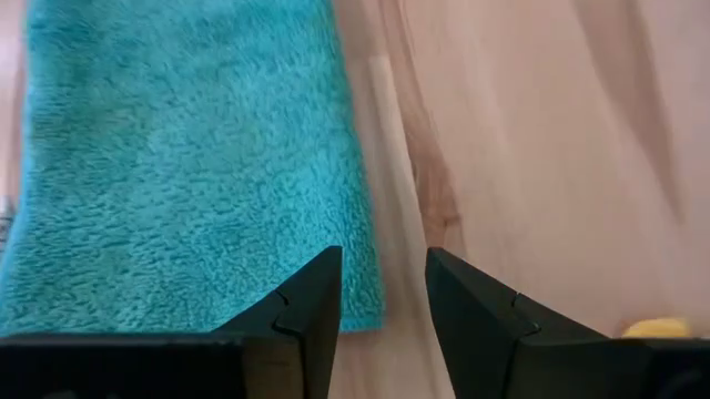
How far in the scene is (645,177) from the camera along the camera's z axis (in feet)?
0.525

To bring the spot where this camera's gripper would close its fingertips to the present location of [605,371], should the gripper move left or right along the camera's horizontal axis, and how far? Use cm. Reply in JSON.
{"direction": "right", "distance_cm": 1.8}

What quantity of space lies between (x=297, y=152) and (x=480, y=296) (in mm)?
99

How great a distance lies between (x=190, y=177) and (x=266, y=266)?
0.163 feet

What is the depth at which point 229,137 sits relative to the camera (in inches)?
5.97

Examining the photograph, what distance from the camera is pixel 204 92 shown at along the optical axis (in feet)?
0.509

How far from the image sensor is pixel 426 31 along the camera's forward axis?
6.87 inches

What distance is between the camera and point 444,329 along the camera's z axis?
0.287 feet

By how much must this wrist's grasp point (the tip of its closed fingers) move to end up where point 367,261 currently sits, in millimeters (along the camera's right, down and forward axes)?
(-6, 3, 28)

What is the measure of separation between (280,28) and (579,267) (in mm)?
167

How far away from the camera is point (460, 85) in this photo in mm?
169

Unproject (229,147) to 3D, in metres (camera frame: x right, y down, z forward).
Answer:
(-0.054, -0.023, 0.151)

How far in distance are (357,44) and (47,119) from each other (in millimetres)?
140

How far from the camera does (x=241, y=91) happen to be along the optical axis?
154mm

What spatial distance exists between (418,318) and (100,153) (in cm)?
15.2

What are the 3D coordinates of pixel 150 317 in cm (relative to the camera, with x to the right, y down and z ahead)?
(-8.1, 4.5, 13.8)

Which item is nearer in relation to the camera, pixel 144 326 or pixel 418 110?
pixel 144 326

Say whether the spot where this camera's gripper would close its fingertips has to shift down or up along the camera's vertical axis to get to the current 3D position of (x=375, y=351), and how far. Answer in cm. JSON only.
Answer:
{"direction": "down", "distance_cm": 4.3}

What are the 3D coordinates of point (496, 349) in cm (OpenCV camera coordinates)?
(2.5, 2.6, 6.3)

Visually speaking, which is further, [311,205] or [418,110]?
[418,110]

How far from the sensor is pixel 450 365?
3.34 inches

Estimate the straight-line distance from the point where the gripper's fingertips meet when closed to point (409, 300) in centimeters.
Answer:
4.9

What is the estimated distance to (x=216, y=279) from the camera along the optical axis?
142 millimetres

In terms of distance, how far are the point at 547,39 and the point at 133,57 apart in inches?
7.59
